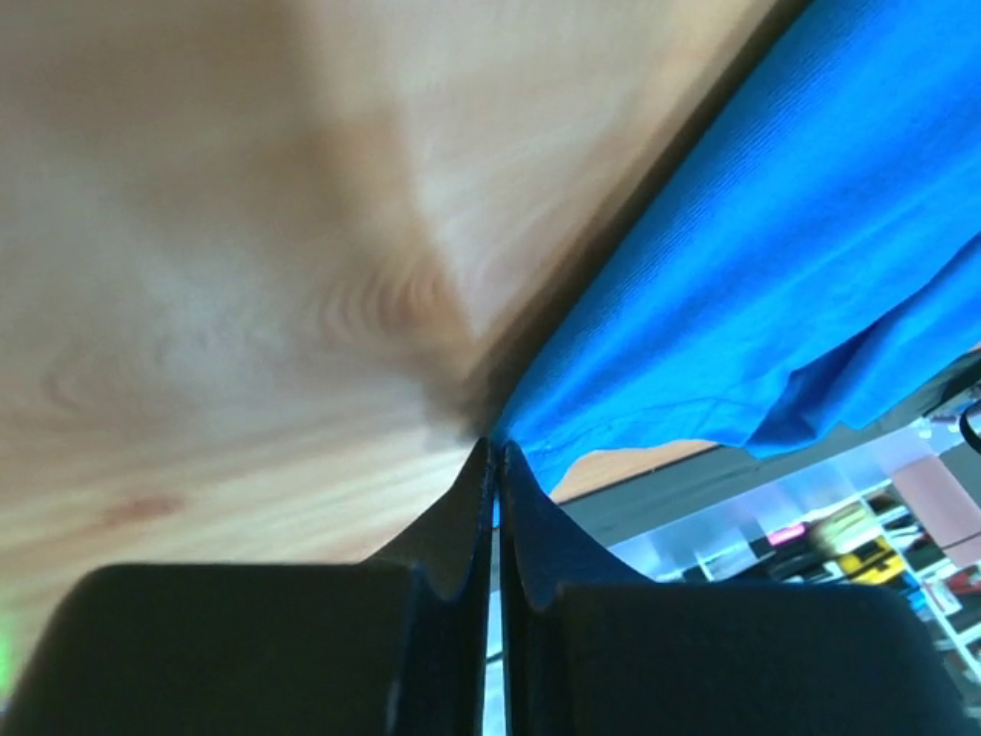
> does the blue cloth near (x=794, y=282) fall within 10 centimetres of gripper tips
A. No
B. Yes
B
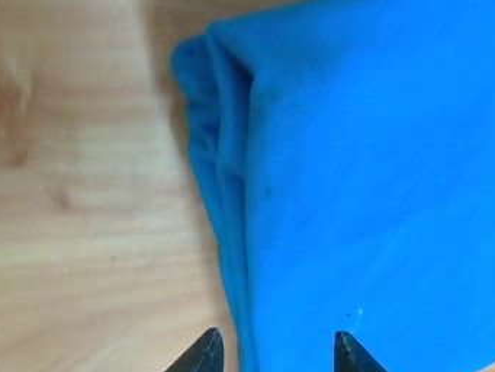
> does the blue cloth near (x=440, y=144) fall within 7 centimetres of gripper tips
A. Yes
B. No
B
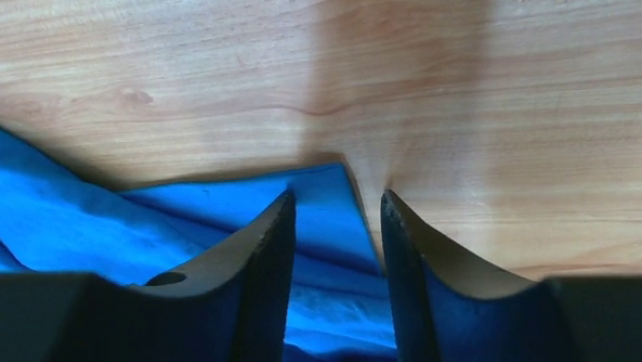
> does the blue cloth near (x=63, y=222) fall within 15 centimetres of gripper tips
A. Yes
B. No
A
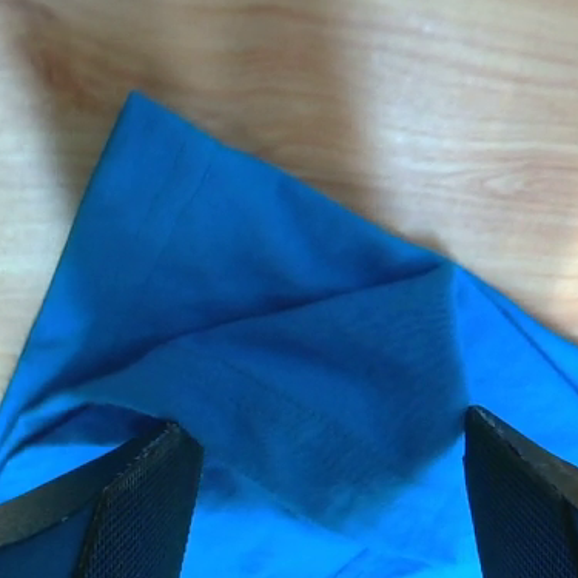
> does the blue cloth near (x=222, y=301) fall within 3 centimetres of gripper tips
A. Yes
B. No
B
